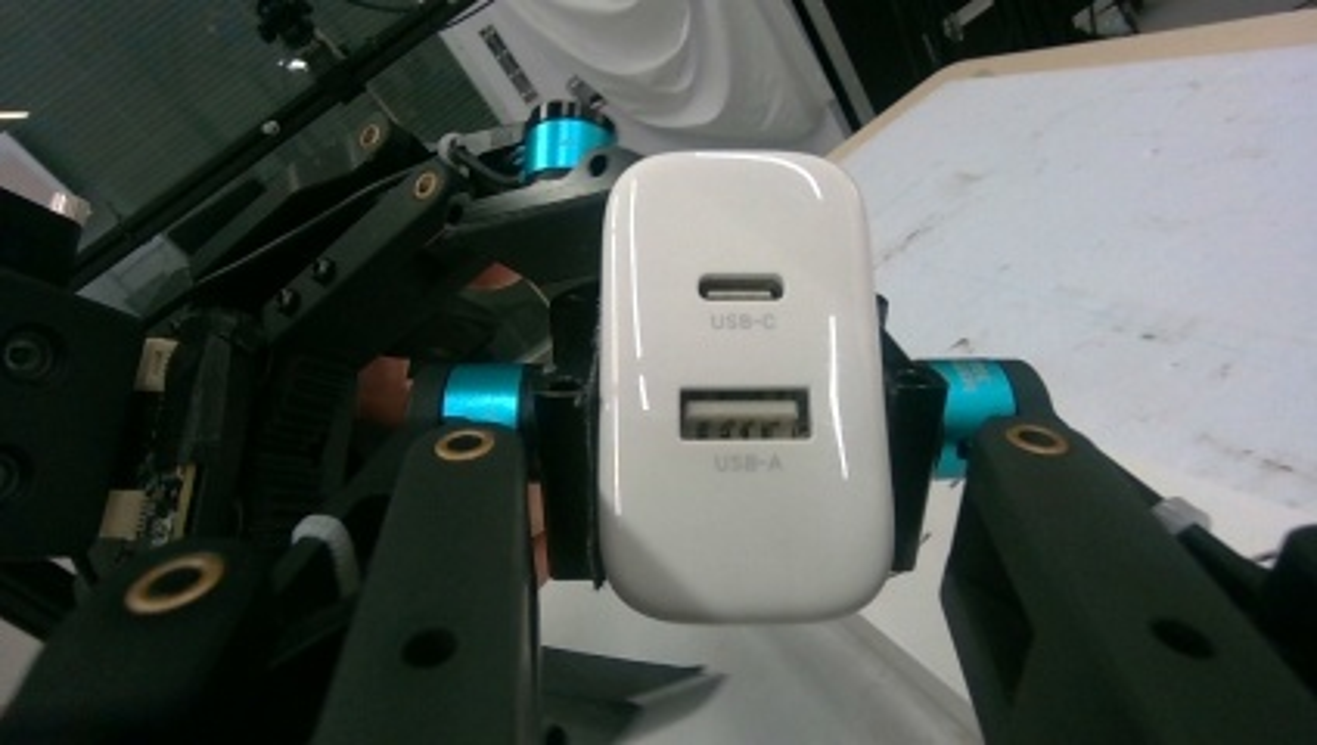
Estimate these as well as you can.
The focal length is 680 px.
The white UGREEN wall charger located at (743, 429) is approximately 3 centimeters in width.
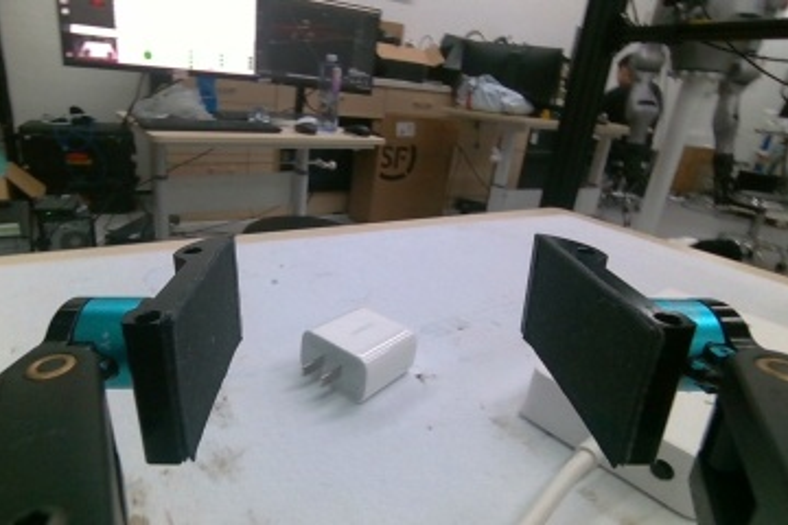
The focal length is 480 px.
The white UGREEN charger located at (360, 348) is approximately 6 centimeters in width.
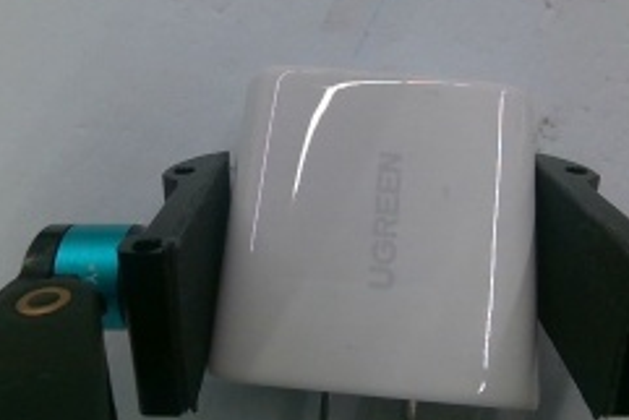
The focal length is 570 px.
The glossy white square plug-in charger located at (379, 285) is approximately 4 centimeters in width.
